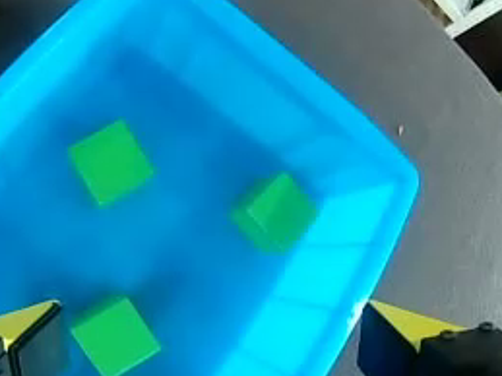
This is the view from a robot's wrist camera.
(1) Based on the photo, is the green cube at column 113, row 167 narrow enough to grip with fingers that open to 48mm? Return a boolean.
Solution: true
(2) Assuming the camera doesn't move, which way should the green cube at column 113, row 167 be pushed sideways so it sits in the horizontal centre of the image?
Solution: right
